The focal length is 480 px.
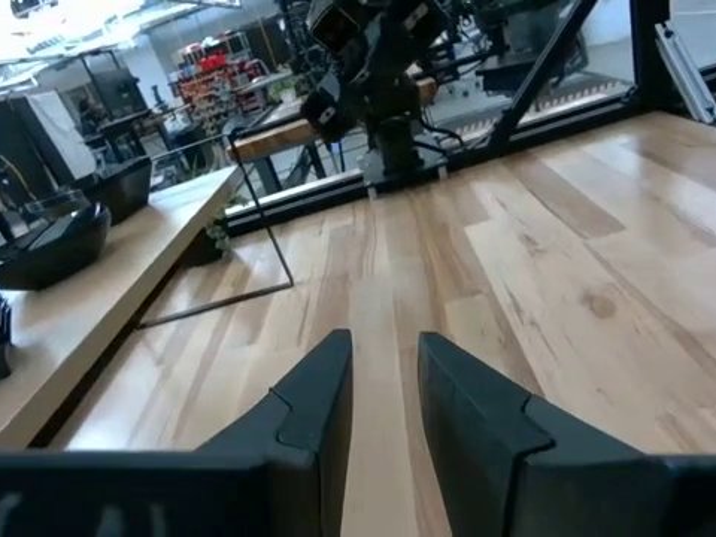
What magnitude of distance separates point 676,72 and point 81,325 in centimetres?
75.6

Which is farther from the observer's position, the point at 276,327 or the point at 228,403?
the point at 276,327

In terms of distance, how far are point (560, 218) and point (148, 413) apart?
44.0cm

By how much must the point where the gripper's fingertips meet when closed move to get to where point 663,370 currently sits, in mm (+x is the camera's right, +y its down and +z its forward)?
(176, 42, 183)

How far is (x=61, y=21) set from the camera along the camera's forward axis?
396.1cm

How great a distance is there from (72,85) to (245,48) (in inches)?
61.51

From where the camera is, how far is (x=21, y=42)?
153.97 inches

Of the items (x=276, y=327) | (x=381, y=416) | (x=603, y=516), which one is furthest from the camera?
(x=276, y=327)

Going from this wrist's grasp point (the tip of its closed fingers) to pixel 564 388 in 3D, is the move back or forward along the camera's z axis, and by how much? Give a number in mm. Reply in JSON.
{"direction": "forward", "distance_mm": 194}

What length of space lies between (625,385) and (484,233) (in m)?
0.258

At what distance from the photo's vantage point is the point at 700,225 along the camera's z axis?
0.416 metres

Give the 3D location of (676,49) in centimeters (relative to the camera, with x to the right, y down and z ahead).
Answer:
(42.6, -29.2, 65.1)

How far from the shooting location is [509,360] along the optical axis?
341 mm

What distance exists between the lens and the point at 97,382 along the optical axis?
1.604ft

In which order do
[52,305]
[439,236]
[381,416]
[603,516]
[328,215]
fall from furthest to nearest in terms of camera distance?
[328,215] > [439,236] > [381,416] > [52,305] > [603,516]

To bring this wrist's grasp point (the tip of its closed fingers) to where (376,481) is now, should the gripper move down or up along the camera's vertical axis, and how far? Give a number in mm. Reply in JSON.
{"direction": "down", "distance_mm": 106}

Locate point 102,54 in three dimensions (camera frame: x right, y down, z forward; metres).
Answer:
(-2.218, -1.857, 4.122)

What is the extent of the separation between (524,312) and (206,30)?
4489mm

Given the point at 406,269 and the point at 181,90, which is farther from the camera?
the point at 181,90

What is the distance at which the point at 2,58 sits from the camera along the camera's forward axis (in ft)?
12.709

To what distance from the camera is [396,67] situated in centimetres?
50.9

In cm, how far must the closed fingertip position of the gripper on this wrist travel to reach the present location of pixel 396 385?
25.2

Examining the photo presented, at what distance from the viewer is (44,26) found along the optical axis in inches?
154.91

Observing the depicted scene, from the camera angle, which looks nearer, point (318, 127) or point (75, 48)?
point (318, 127)

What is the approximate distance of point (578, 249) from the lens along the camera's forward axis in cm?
44.0

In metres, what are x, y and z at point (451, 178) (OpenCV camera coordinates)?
(0.137, -0.133, 0.715)

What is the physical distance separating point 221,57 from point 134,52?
79.4 centimetres
